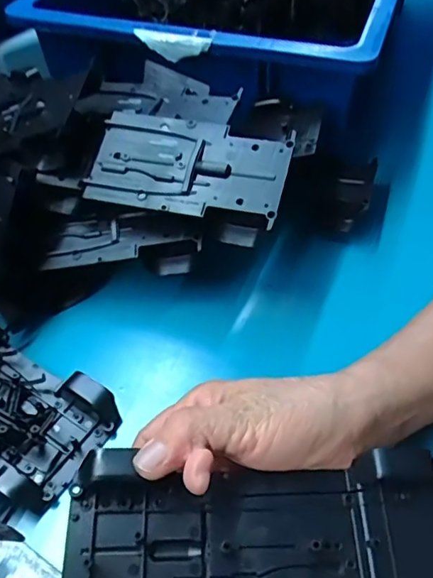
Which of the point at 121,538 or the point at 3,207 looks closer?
the point at 121,538

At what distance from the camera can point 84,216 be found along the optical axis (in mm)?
376

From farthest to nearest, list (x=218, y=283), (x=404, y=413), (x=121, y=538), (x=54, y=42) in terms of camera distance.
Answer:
(x=54, y=42) → (x=218, y=283) → (x=404, y=413) → (x=121, y=538)

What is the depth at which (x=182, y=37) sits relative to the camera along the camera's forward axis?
1.379ft

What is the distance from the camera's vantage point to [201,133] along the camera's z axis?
1.162 ft

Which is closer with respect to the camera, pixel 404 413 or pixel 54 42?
pixel 404 413

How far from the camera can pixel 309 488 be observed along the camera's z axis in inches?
9.46

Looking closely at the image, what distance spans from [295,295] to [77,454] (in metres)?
0.227

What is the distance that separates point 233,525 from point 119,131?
0.265 metres

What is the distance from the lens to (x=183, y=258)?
1.189ft

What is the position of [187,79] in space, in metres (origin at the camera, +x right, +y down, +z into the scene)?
(-0.025, -0.178, 0.462)

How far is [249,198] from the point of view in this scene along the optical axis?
33.0 centimetres

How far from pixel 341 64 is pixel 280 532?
1.064ft

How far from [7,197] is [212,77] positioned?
205 millimetres

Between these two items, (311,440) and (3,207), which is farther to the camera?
(3,207)

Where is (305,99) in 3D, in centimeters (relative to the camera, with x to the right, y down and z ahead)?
(7.1, -15.0, 43.0)

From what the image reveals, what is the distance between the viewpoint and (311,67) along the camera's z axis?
0.400 meters

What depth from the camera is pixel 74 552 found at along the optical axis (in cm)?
21.6

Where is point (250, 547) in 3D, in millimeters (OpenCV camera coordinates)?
(15, 116, 223)

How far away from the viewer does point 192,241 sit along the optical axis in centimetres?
35.5

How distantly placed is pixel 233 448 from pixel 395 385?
0.091 m

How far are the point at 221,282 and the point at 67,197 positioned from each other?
12.8cm

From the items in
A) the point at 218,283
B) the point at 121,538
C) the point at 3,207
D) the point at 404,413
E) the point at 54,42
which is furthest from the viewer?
the point at 54,42
